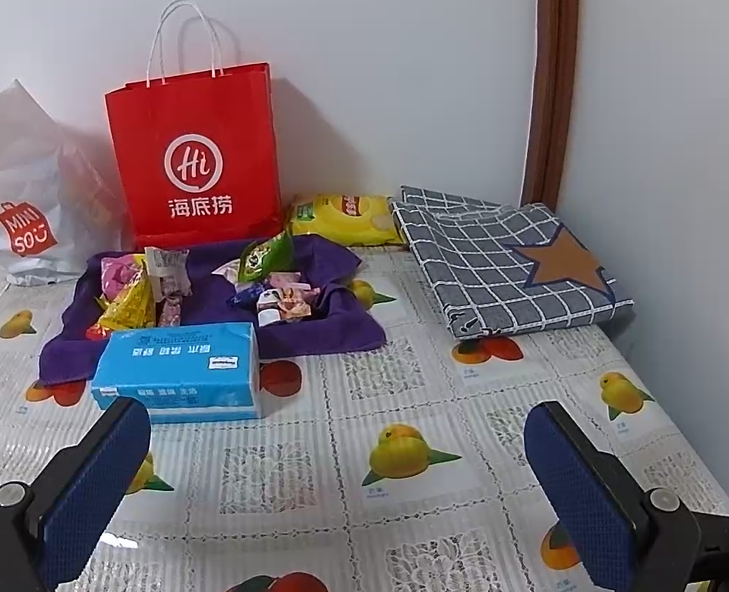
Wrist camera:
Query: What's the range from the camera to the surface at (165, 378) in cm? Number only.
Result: 35.5
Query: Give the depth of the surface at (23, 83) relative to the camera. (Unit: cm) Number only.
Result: 49.8
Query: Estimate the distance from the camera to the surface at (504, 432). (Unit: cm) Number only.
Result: 38.0
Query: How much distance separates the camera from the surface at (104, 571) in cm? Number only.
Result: 24.6
